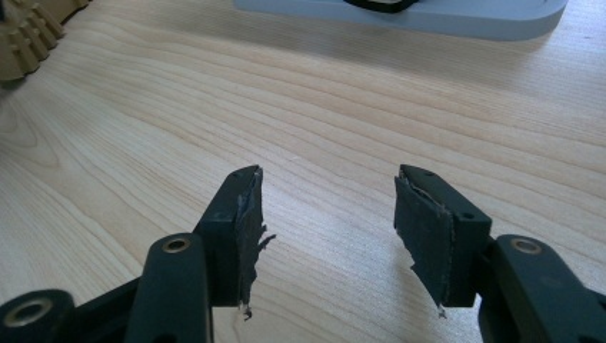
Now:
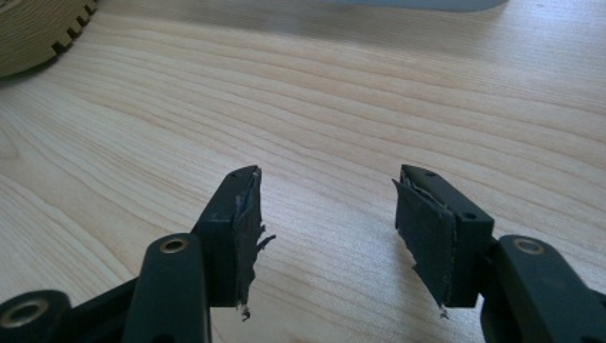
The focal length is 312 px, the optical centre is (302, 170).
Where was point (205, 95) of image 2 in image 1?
[238, 114]
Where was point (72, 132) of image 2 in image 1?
[109, 144]
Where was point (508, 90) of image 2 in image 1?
[550, 128]
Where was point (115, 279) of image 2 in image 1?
hidden
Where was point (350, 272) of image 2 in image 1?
[382, 310]
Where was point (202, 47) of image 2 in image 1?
[236, 65]
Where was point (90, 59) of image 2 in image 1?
[127, 71]
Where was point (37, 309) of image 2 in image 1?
on the gripper
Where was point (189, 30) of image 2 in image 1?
[223, 47]
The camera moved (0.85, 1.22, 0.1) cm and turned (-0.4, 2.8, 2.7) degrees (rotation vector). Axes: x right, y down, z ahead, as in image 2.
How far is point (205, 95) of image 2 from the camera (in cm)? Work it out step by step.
Same point in image 1: (238, 114)
Lens distortion: small
Corrected for the turn = (238, 114) rotated by (0.4, -2.8, -2.7) degrees = (219, 115)
Disparity in y = 115 - 95 = 20 px
Pixels from centre = 115 - 170 = -55 px
Depth = (focal length × move down - pixels from centre × move ahead) / disparity = (312 × 1.22 - (-55) × 0.1) / 20 = (380.64 - (-5.5)) / 20 = 386.14 / 20 = 19.3 cm
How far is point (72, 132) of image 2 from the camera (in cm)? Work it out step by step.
Same point in image 1: (109, 144)
Lens distortion: small
Corrected for the turn = (109, 144) rotated by (0.4, -2.8, -2.7) degrees = (86, 151)
Disparity in y = 151 - 132 = 19 px
Pixels from centre = 151 - 170 = -19 px
Depth = (focal length × move down - pixels from centre × move ahead) / disparity = (312 × 1.22 - (-19) × 0.1) / 19 = (380.64 - (-1.9)) / 19 = 382.54 / 19 = 20.1 cm
